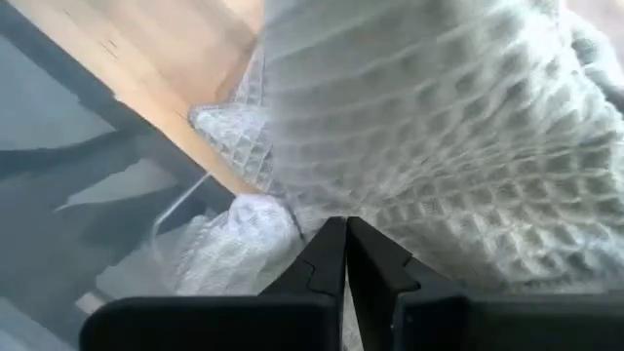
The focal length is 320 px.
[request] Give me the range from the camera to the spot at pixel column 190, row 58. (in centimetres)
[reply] 19.2 cm.
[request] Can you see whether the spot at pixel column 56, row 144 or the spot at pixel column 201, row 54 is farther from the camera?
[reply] The spot at pixel column 56, row 144.
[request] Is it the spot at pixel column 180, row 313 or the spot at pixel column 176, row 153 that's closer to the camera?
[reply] The spot at pixel column 180, row 313.
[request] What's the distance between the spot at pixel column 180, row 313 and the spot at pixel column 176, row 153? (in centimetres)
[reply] 20.4 cm.
